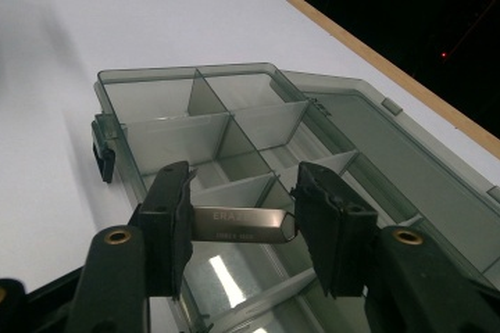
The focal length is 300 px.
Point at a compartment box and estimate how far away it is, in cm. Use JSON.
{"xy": [250, 146], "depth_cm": 16.4}
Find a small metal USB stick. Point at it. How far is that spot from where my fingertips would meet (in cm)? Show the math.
Where the fingertips would meet: at (241, 184), depth ~ 11.2 cm
Small metal USB stick: at (239, 225), depth ~ 8.8 cm
Forward = object depth - fingertip depth = 8.8 - 11.2 = -2.4 cm
Right of the fingertips ~ -0.2 cm
Down from the fingertips ~ 1.1 cm
Straight-line distance = sqrt(forward**2 + right**2 + down**2) = sqrt((-2.4)**2 + (-0.2)**2 + 1.1**2) = 2.6 cm
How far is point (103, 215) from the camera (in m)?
0.16
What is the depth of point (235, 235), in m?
0.09
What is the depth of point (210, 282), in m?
0.15
